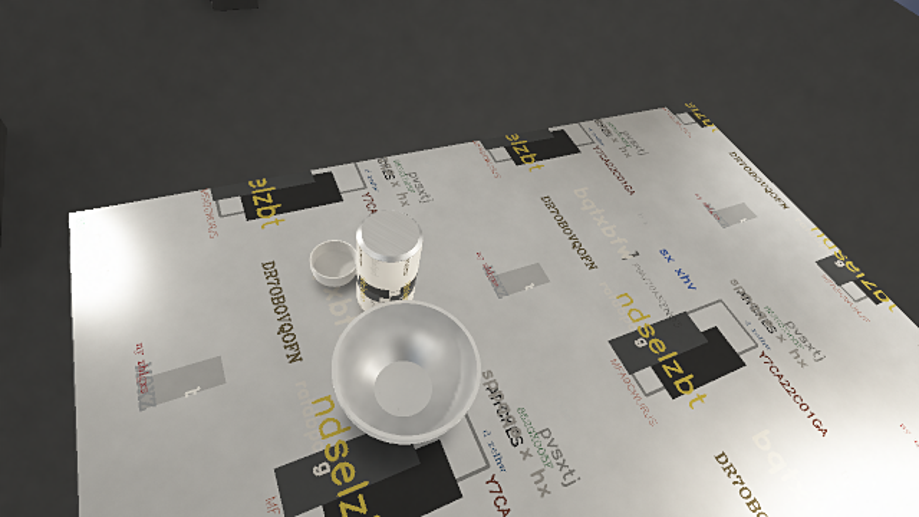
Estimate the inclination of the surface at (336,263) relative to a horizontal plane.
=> 0 deg
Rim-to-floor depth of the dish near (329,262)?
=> 1.7 cm
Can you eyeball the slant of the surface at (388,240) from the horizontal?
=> 0 deg
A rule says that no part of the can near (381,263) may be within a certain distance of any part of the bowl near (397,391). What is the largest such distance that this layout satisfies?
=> 1.2 cm
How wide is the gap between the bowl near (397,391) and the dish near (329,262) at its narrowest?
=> 7.9 cm
